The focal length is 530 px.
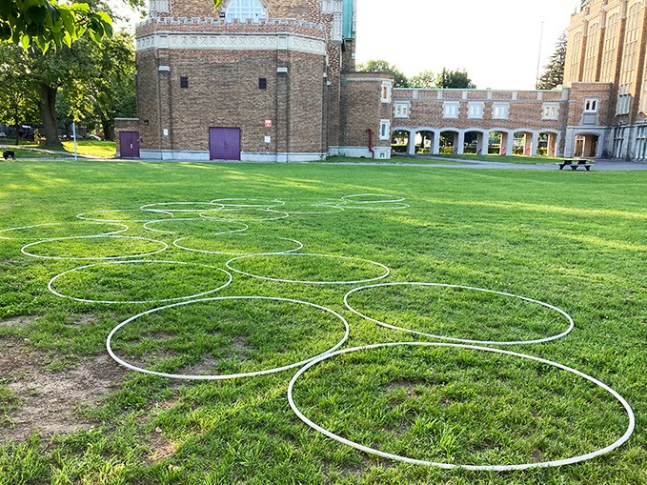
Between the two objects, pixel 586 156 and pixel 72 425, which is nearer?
pixel 72 425

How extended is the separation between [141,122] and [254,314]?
3658cm

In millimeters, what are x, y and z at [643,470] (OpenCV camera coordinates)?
(1672, 1190, 2795)

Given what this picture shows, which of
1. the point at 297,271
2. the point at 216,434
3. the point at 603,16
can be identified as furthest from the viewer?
the point at 603,16

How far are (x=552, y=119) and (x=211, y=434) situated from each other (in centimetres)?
6318

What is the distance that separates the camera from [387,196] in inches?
621

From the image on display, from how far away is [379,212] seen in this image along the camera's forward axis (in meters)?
12.3

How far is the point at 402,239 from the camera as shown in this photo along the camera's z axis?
29.3 feet

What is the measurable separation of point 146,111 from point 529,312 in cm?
3708

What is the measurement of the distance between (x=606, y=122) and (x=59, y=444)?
217ft

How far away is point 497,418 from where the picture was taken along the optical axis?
3255 mm

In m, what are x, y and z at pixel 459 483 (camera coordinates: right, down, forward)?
(0.68, 1.20, 2.65)

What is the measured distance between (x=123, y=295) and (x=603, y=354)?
14.8 feet

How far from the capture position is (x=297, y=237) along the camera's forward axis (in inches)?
353

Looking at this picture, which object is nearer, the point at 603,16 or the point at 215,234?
the point at 215,234

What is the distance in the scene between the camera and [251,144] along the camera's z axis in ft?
123

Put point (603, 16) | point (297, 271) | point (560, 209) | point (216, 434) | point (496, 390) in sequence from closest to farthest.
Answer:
point (216, 434) → point (496, 390) → point (297, 271) → point (560, 209) → point (603, 16)

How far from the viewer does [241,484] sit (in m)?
2.60

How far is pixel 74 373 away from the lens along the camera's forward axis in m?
3.79

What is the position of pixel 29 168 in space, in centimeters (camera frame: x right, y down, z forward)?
(-1374, -347, 2485)

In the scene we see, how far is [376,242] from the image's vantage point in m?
8.69

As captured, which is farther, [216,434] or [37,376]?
[37,376]

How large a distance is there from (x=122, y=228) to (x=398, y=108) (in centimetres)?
5279
